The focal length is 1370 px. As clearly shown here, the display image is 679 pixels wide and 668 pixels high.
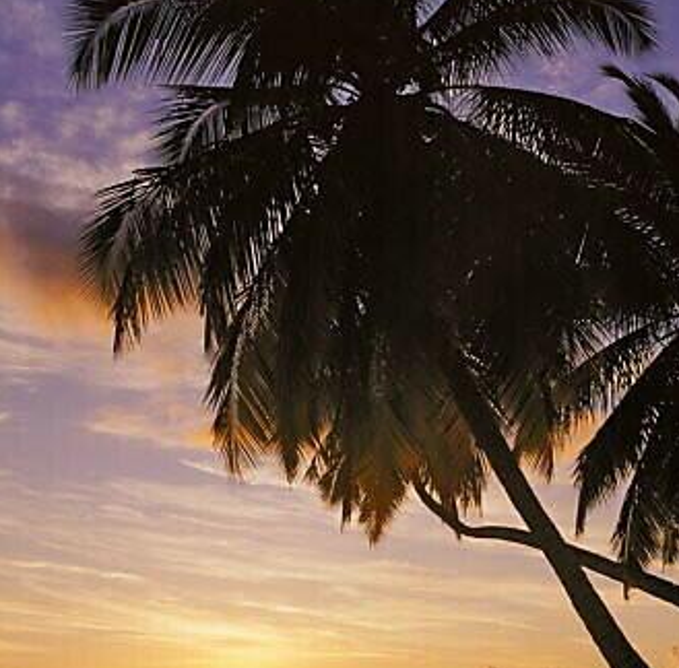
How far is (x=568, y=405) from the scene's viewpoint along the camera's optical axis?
18.2 m

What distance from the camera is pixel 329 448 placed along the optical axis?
15.7 metres

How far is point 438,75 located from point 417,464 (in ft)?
16.4

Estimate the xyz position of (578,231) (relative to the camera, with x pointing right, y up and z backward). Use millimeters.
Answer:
(2419, 1034, -13727)

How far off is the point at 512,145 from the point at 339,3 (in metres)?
2.27

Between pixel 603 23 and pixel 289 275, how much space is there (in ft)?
14.3

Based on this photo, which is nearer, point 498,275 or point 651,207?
point 498,275

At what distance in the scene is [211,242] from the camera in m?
13.9

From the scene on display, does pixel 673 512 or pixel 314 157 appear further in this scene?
pixel 673 512

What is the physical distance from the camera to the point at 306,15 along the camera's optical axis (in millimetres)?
13636

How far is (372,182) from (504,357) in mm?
2213

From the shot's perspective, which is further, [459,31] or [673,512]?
[673,512]

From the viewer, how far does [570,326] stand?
534 inches

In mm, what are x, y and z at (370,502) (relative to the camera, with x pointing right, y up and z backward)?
(429, -2321, -18853)

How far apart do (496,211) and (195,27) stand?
3.60 m

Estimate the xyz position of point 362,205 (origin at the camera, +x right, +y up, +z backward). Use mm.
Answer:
(229, 1288, -13683)

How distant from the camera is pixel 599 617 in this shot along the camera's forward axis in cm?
1374

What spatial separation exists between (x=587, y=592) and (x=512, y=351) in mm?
2649

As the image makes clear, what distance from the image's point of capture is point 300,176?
1407 cm

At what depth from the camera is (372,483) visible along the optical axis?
56.2ft

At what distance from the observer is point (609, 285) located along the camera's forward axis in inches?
541
